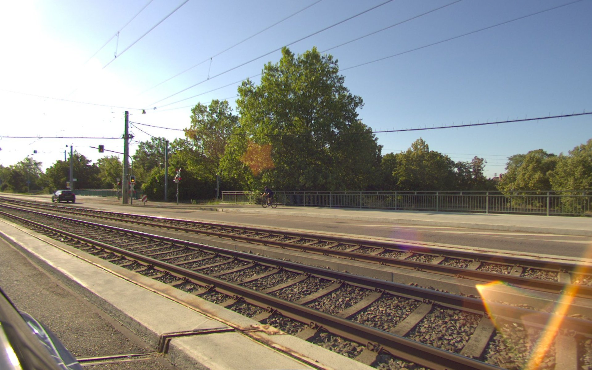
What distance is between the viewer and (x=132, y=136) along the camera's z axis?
3710 cm

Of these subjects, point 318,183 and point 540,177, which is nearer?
point 318,183

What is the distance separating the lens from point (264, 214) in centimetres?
2183

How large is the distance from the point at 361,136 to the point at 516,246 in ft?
54.1

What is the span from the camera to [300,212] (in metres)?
21.8

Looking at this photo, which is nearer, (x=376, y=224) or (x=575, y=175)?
(x=376, y=224)

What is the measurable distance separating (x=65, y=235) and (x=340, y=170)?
1852cm

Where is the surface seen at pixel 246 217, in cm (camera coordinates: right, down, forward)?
(-318, 228, 2166)

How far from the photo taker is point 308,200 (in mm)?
29468

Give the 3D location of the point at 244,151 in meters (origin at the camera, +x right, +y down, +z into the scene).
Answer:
(-4.09, -2.75, 26.74)

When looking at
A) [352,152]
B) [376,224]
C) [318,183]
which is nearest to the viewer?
[376,224]

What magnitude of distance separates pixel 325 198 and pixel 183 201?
26.4 metres

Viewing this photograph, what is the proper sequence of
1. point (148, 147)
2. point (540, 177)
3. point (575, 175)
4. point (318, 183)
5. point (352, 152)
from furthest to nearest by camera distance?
1. point (148, 147)
2. point (540, 177)
3. point (575, 175)
4. point (352, 152)
5. point (318, 183)

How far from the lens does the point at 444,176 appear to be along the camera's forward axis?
43604 millimetres

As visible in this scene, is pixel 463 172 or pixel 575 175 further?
pixel 463 172

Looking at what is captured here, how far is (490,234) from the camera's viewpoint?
11.7 meters

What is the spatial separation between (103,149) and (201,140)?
15.1 m

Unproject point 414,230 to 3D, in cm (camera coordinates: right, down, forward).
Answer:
(532, 195, 1332)

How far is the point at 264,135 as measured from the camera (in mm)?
24439

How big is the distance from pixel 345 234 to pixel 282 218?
29.8 feet

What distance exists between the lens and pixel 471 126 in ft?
52.9

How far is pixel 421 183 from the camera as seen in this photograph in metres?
43.9

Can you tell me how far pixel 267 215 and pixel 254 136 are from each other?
31.8 ft
